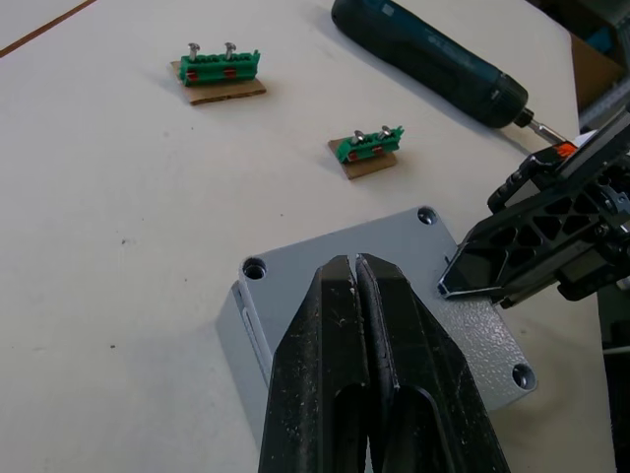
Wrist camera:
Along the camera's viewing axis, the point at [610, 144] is 5 inches out.
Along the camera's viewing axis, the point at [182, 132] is 8 inches out.
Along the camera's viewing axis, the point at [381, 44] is 12 inches out.
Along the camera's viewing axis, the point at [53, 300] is 6 inches out.
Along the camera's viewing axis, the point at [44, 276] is 6 inches out.
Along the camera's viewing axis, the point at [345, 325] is 3 inches out.
